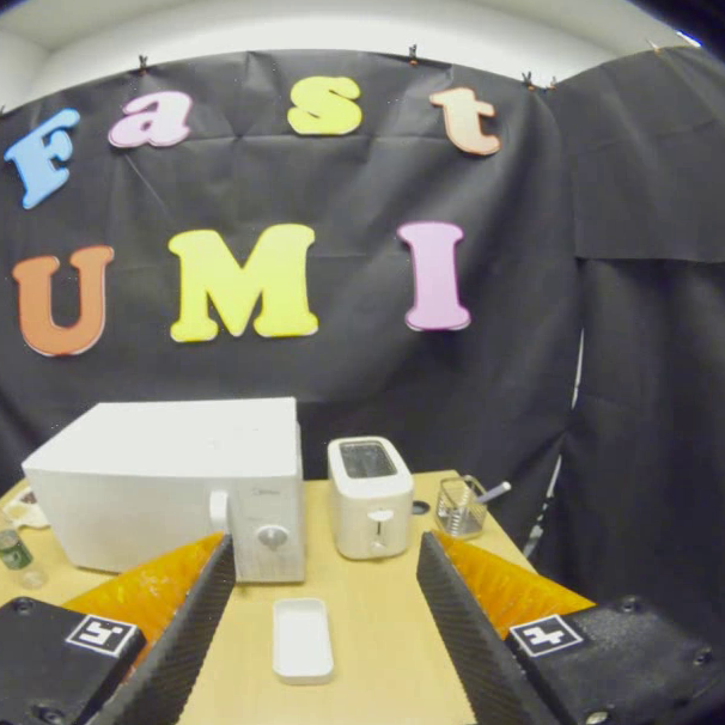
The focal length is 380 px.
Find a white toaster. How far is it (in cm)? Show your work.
Location: (370, 497)
Edges: (332, 501), (411, 494)
Span in pixels = √((411 − 332)² + (501 − 494)²) = 79 px
Actual span ≈ 12.7 cm
Distance = focal length × actual span ÷ span in pixels = 380 × 12.7 ÷ 79 = 61.1 cm
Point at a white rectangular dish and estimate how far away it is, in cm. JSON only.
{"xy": [303, 640], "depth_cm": 41.8}
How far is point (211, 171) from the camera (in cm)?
80.9
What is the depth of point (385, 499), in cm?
57.4
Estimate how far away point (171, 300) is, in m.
0.896
